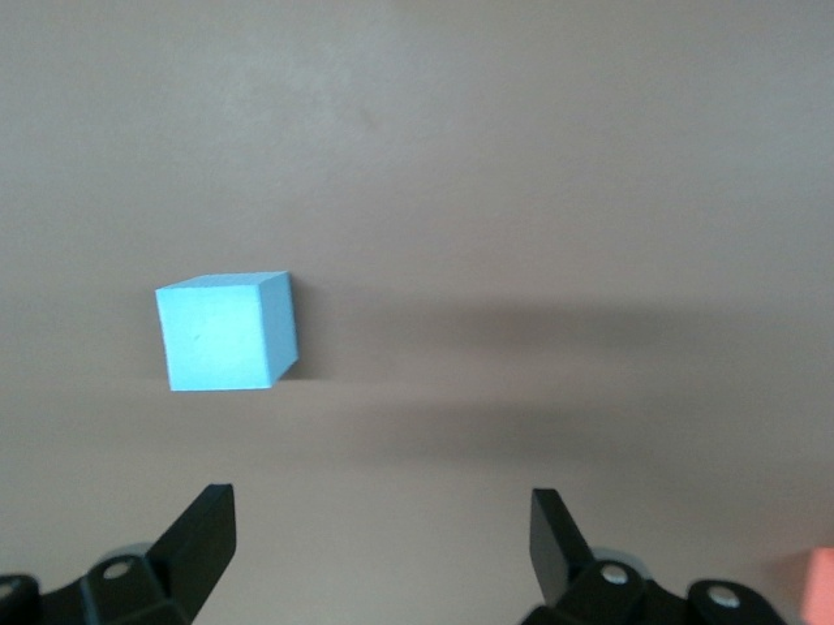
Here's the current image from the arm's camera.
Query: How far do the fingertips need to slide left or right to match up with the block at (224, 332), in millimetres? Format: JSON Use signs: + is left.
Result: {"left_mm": 97}
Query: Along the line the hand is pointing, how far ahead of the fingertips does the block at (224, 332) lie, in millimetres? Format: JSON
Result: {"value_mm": 123}
